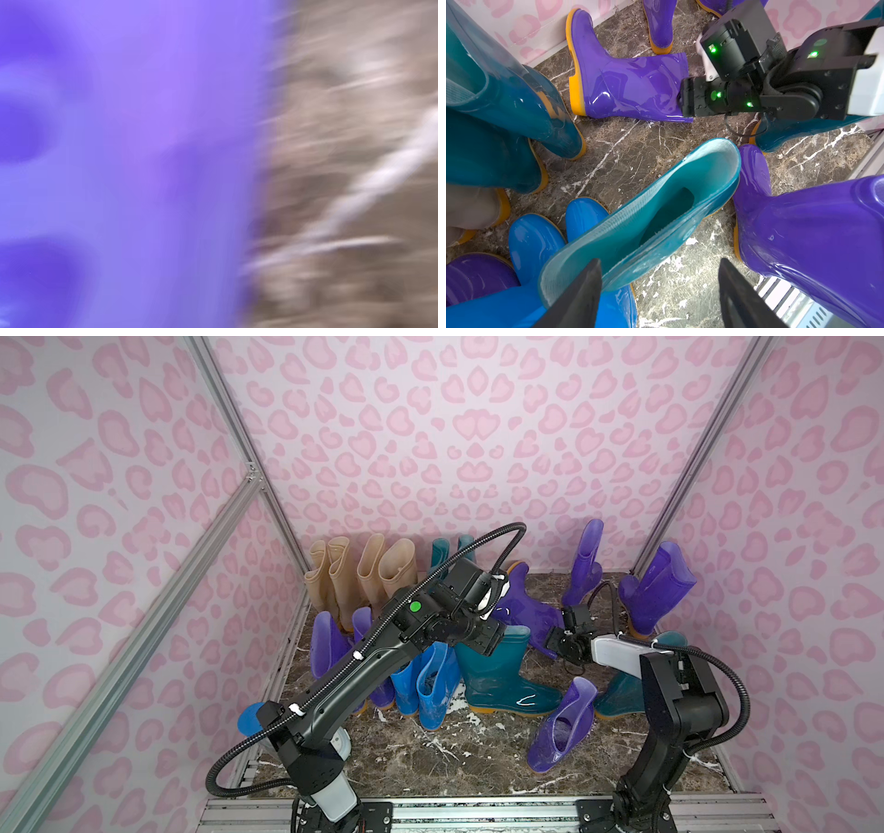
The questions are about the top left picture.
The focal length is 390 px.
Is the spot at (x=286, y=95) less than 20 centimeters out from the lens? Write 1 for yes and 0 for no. 1
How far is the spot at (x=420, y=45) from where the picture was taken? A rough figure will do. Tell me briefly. Around 12 centimeters.
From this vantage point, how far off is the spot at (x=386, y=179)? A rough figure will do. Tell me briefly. Close to 12 centimeters.
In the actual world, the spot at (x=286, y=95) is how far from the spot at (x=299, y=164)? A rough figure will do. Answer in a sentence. My estimate is 2 centimeters.
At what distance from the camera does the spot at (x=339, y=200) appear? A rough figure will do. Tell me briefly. Close to 12 centimeters.
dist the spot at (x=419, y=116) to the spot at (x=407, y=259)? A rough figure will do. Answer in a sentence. That's roughly 4 centimeters.
